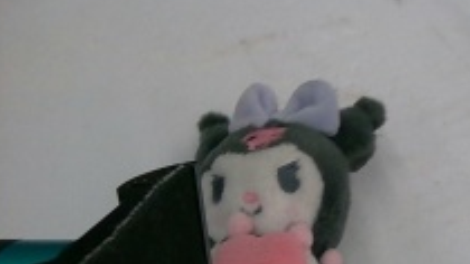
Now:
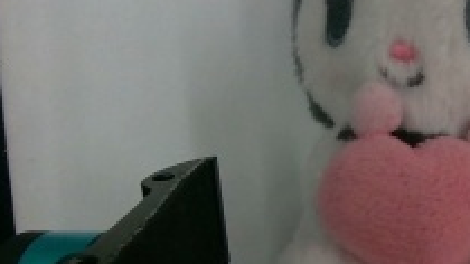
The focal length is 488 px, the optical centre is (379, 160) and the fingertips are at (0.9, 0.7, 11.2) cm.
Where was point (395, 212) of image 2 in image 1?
[246, 259]
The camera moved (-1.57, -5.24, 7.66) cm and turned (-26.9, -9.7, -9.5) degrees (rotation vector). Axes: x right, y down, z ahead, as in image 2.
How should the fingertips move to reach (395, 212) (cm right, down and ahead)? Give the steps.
Same point in image 1: (246, 259)
Lens distortion: small
Corrected for the turn = (246, 259) rotated by (26.9, 9.7, 9.5) degrees = (335, 10)
Parallax in y = 10 - 212 = -202 px
Pixels from centre = 10 - 160 = -150 px
Depth = (focal length * move down - pixels from centre * move ahead) / parallax = (488 * (-5.24) - (-150) * 7.66) / (-202) = (-2557.12 - (-1149)) / (-202) = -1408.12 / (-202) = 7.0 cm
Right of the camera = (x - centre x) * depth / focal length = (395 - 379) * 7.0 / 488 = 0.2 cm
Down from the camera = (y - centre y) * depth / focal length = (212 - 160) * 7.0 / 488 = 0.7 cm
Offset = (right, down, depth) - fingertips = (0.2, 0.7, 7.0) - (0.9, 0.7, 11.2) = (-0.7, 0.0, -4.2) cm
Is that point where the fingertips would close? maybe
